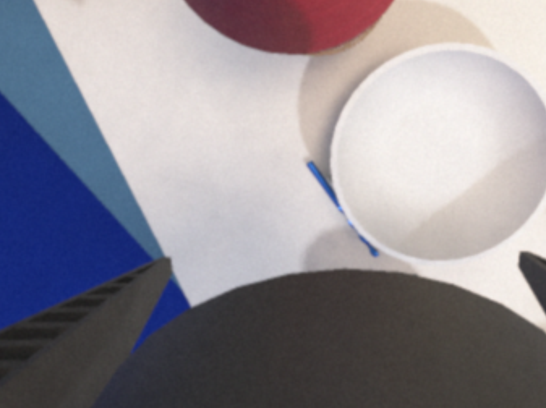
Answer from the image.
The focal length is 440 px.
Based on the wrist camera, what up or down move of the end effector aligns it with the spot at pixel (229, 109)?
(a) down 1.1in
(b) up 1.1in
(b) up 1.1in
If I want the fingers aimed exactly at the bowl at (446, 154), how do I shift them without going forward?
(a) right 2.2in, then up 0.2in
(b) left 2.2in, then up 0.2in
(a) right 2.2in, then up 0.2in
State whether the spot at pixel (229, 109) appears left or right of the gripper.
(a) right
(b) left
(b) left
what's the side-to-side gap from the fingers to the drill bit
Use inches.
Left 0.2in
Would moving the gripper 10in in its pointing direction leave it still before the drill bit?
(a) No
(b) Yes
(a) No
